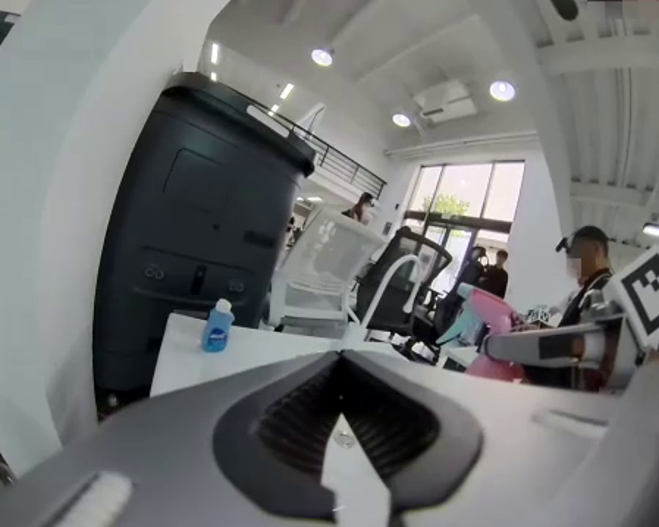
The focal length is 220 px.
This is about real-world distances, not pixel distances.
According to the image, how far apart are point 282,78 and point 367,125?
9.117 feet

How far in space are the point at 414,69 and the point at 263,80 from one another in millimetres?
3682

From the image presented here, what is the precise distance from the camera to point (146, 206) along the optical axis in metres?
0.42

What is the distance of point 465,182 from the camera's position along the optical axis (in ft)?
16.68

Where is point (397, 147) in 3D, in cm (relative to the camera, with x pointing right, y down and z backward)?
(215.8, -368.6, -630.5)

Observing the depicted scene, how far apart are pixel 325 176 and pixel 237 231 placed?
5.88 meters

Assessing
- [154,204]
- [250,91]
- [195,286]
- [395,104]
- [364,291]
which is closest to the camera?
[154,204]

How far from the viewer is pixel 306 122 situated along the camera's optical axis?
535.6 cm

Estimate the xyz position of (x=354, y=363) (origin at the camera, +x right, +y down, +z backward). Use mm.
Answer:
(12, 47, -100)

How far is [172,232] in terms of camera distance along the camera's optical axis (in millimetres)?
474

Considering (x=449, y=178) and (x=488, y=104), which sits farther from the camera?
(x=449, y=178)

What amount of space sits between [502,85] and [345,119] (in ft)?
13.23

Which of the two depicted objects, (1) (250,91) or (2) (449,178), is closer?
(1) (250,91)

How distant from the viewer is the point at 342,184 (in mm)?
6288

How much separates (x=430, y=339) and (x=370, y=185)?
6.04m

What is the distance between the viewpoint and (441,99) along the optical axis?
4094mm

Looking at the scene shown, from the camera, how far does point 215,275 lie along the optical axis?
1.916 ft

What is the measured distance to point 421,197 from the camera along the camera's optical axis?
20.143ft

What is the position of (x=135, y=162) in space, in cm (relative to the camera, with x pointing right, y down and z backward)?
(-44.4, -22.2, -37.8)

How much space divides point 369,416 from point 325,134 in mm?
6527

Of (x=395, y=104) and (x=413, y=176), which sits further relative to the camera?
(x=413, y=176)

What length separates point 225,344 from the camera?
1.401 feet

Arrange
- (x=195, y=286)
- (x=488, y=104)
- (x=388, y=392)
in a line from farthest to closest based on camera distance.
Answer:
(x=488, y=104)
(x=195, y=286)
(x=388, y=392)
